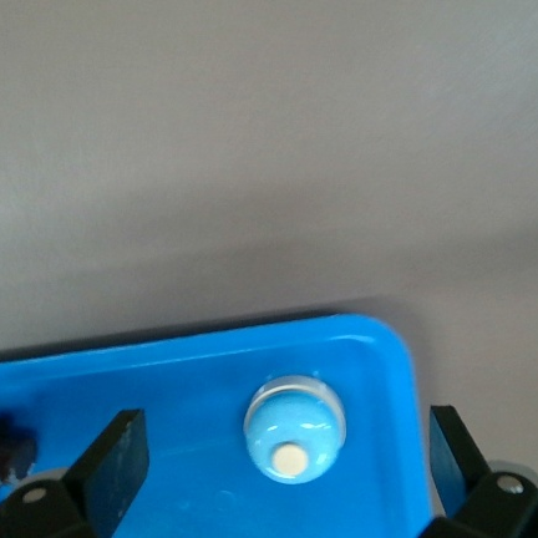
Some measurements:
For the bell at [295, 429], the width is 0.06 m.
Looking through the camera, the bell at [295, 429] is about 0.28 m away.
